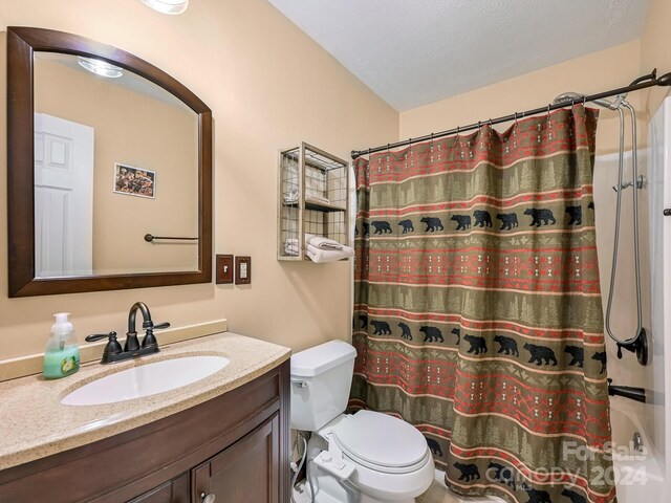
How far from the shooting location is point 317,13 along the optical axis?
1488mm

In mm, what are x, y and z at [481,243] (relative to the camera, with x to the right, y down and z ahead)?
(762, -41, 1495)

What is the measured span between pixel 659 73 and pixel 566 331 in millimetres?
1236

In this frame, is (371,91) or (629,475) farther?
(371,91)

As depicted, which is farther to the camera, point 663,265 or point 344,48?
point 344,48

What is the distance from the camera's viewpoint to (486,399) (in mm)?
1528

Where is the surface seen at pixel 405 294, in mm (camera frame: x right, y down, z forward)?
(441, 275, 1814)

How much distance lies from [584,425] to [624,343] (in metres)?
0.45

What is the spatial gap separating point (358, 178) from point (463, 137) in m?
0.71

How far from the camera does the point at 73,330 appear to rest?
817 millimetres

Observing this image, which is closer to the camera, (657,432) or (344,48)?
(657,432)

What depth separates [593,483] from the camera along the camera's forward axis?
1229 mm

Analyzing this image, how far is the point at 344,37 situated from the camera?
64.7 inches

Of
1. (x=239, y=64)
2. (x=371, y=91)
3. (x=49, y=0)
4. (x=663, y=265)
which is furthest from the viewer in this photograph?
(x=371, y=91)

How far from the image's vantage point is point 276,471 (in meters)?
0.90

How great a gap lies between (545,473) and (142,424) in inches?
69.0

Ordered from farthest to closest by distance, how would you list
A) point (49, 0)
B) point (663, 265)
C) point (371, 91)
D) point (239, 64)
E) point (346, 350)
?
point (371, 91) > point (346, 350) > point (239, 64) > point (663, 265) > point (49, 0)

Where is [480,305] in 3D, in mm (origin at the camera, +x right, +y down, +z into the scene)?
(754, 281, 1490)

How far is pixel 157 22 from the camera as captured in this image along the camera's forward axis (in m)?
1.04

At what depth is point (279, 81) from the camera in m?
1.49

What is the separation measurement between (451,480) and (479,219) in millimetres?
1403

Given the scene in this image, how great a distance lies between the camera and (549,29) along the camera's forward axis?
156cm

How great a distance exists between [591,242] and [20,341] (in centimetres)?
207
